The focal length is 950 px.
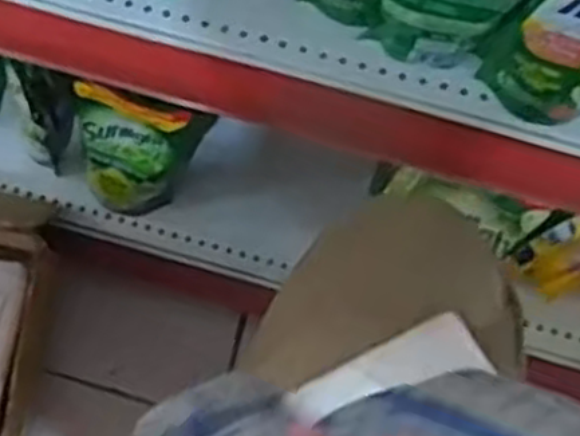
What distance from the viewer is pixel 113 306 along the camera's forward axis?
2.793 feet

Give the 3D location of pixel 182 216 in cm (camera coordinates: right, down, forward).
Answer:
(-9.7, -0.1, 85.6)

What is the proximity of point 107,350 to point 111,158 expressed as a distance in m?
0.19

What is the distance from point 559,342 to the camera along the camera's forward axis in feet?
2.96

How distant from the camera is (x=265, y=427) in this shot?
1.320 ft

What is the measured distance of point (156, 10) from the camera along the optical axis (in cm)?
59.1

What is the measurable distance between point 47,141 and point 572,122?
431 millimetres

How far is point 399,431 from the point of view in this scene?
41.2 cm

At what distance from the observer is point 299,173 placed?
0.88 meters

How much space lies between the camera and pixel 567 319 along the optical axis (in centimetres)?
89.5

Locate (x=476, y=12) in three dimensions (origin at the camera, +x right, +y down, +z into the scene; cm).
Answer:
(10.2, -11.5, 56.1)

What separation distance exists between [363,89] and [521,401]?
259mm

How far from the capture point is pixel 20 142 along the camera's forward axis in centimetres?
84.7

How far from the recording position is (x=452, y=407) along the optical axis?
407 mm

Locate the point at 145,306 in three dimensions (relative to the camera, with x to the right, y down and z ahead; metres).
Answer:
(-0.131, 0.080, 0.857)
